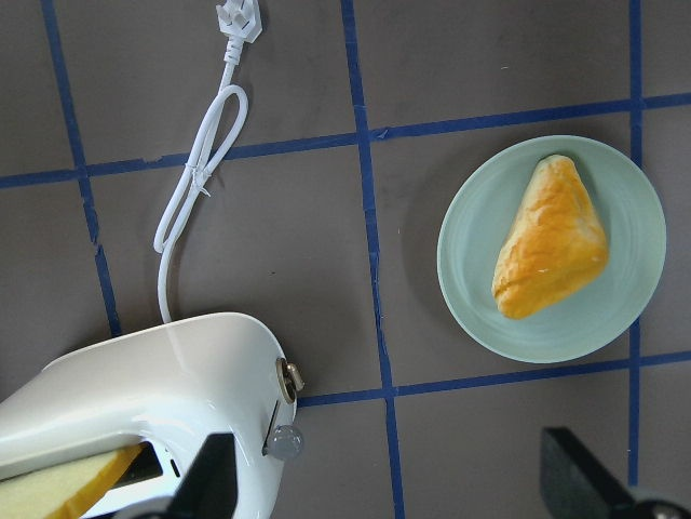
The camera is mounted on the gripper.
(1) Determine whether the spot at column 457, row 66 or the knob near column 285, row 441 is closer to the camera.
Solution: The nearer one is the knob near column 285, row 441.
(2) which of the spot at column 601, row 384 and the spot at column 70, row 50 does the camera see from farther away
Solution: The spot at column 601, row 384, it's more distant.
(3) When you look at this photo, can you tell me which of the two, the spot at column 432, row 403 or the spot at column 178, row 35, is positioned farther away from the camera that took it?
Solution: The spot at column 432, row 403 is further.
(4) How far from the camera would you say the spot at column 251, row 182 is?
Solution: I'd estimate 17.2 in.
